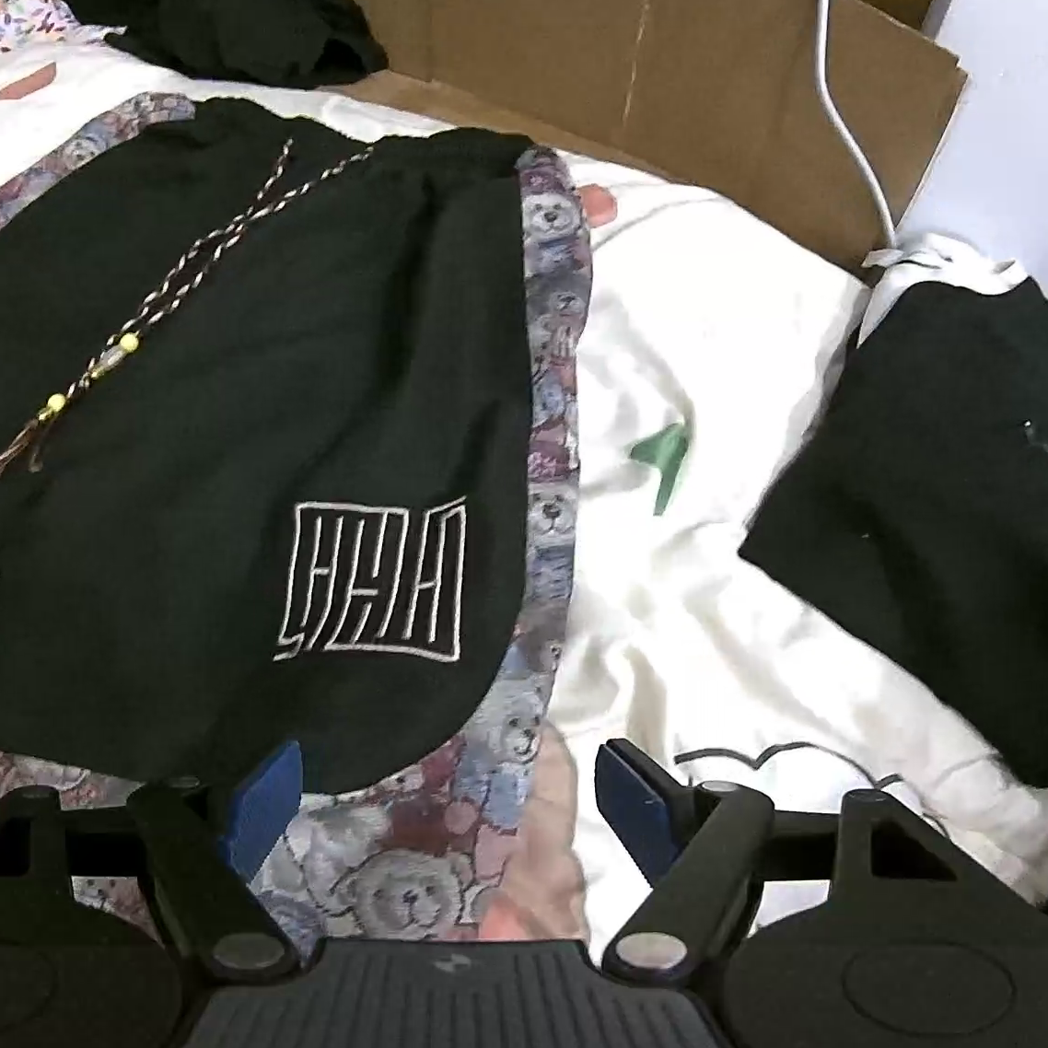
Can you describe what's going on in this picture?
A dark garment with patterned fabric trim is laid out on a white printed sheet, with more dark fabric nearby and brown cardboard behind it. A black gripper with blue-padded jaws reaches in from the bottom edge.
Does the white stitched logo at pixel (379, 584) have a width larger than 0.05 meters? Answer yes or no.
yes
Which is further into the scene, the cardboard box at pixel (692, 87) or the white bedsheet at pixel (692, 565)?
the cardboard box
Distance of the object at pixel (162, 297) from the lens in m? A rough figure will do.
0.36 meters
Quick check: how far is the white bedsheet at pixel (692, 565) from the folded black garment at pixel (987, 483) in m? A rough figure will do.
0.16 meters
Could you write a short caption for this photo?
A robotic gripper hovers over dark clothing spread on white printed bedding.
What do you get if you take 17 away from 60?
Taking 17 away from 60 leaves 43.
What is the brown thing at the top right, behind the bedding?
A piece of cardboard
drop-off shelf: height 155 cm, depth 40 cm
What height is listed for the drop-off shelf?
The drop-off shelf's height is listed as 155 cm.
